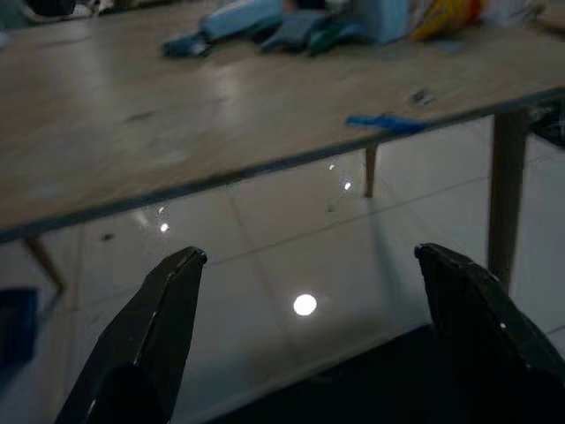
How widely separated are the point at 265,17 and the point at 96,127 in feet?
1.076

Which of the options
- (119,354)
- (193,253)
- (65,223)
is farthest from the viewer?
(65,223)

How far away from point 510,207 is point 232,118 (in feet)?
1.693

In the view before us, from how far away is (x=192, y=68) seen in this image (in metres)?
0.423

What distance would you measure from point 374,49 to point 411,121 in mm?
172

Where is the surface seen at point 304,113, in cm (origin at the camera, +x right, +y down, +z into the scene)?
(1.5, -8.4, 30.9)

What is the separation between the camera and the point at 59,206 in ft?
0.783

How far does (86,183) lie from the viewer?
25.6cm

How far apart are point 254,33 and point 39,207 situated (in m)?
0.384

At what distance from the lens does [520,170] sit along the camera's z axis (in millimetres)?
567

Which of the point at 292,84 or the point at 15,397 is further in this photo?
the point at 15,397

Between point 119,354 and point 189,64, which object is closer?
point 119,354

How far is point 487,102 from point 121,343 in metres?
0.326

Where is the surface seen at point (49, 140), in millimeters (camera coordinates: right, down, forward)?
(-206, -62, 314)

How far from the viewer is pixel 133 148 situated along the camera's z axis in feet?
0.945

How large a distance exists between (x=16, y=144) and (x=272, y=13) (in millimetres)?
389

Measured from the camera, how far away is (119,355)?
6.5cm

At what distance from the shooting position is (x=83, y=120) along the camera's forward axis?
13.40 inches

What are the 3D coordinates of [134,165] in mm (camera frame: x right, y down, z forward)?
(-113, -34, 268)

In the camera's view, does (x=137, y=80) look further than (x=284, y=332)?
No

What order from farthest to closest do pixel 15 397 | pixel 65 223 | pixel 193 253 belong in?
pixel 15 397 > pixel 65 223 > pixel 193 253

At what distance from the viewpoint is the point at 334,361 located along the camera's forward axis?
2.914ft

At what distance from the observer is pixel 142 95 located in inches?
14.68
